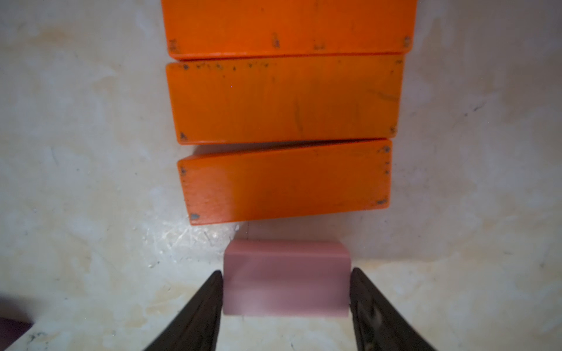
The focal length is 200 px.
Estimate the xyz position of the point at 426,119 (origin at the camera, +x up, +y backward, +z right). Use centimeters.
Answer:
(2.4, -9.4, 6.9)

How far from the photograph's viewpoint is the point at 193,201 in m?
0.086

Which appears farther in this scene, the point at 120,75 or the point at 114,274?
the point at 114,274

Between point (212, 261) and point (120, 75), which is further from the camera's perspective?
point (212, 261)

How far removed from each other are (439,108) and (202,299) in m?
0.130

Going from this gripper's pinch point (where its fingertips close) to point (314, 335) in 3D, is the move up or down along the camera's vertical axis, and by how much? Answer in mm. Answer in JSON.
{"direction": "down", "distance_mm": 42}

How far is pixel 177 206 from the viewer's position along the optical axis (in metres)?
0.102

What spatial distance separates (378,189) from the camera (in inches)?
3.35

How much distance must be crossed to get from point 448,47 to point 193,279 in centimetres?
16.6

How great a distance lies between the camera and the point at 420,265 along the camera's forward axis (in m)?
0.112

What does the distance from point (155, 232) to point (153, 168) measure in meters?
0.033

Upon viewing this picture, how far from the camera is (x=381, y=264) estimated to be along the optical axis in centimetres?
11.1

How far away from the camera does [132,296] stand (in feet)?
0.374

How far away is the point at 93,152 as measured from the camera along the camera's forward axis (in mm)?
95

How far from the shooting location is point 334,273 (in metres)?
0.091

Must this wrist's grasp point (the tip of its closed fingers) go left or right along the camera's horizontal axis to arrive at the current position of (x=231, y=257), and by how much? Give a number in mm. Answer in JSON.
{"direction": "left", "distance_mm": 23}

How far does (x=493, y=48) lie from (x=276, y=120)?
0.334 feet

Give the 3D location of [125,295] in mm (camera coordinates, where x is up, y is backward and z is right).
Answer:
(-66, -114, -90)

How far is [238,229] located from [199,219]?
0.024m

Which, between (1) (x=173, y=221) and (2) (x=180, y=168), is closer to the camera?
(2) (x=180, y=168)

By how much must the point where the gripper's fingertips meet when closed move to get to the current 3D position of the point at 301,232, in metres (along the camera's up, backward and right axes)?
(0.022, -0.011, 0.011)

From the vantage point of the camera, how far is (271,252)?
91 millimetres

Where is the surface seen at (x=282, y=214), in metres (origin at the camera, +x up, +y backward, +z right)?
(-0.017, -0.088, 0.001)

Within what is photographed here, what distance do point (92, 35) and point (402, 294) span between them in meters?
0.197

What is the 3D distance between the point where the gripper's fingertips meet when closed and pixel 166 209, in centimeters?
6.9
